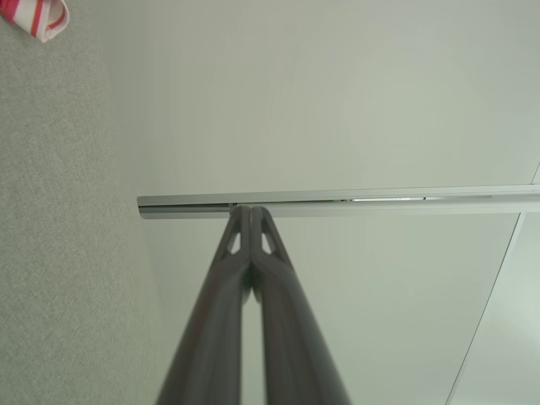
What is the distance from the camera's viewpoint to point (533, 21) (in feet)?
1.93

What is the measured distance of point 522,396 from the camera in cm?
107.9

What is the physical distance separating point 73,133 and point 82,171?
0.119 feet

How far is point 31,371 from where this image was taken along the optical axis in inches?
7.70

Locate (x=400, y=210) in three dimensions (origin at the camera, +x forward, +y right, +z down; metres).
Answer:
(0.798, 0.345, 0.021)

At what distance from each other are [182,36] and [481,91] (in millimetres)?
654

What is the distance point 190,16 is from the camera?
56.4 centimetres

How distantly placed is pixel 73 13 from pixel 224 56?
371 mm

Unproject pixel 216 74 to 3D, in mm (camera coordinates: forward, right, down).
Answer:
(616, -112, -271)

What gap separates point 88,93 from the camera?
28.7 cm

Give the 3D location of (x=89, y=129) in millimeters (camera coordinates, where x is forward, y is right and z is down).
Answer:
(286, -180, -73)

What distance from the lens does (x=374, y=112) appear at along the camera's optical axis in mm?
665

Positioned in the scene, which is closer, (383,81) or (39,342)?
(39,342)

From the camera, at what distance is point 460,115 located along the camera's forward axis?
2.216 ft

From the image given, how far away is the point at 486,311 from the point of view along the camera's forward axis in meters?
0.97

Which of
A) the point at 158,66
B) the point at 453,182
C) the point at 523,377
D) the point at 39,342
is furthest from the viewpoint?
the point at 523,377

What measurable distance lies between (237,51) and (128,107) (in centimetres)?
26.6

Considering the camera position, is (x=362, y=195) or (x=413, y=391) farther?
(x=413, y=391)

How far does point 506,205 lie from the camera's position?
802mm

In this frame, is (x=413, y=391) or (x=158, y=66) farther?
(x=413, y=391)

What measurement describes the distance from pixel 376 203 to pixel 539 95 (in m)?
0.43

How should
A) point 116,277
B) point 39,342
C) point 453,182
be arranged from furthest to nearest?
point 453,182
point 116,277
point 39,342

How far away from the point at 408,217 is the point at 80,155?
77.4 centimetres
